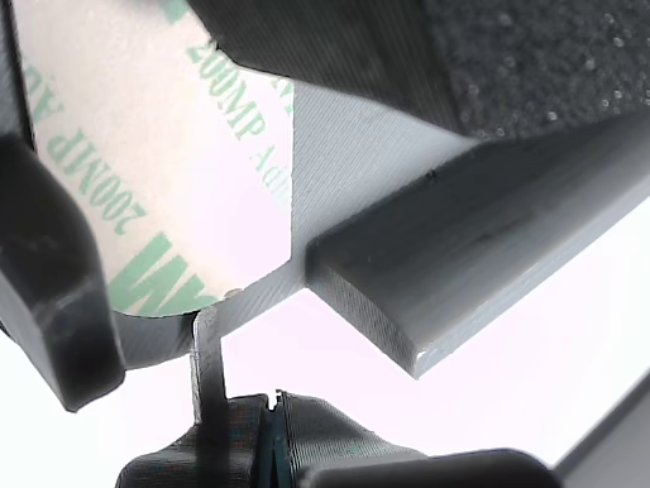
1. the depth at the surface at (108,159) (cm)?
About 8.0 centimetres.
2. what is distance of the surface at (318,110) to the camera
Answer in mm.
About 99 millimetres.
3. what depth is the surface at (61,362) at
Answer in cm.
About 6.1 centimetres.
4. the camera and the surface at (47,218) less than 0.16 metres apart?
Yes.
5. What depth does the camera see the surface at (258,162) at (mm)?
About 96 millimetres.
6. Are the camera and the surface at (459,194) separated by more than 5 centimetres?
Yes.
